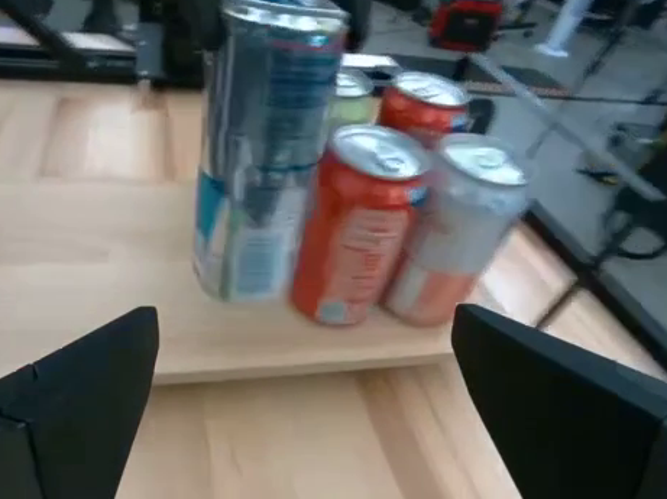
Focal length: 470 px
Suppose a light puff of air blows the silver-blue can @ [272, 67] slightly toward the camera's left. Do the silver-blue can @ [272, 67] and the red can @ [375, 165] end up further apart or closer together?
further apart

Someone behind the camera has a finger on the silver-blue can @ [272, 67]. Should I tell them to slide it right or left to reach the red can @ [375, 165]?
right

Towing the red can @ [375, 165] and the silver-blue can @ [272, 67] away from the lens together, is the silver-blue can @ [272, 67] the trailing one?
yes

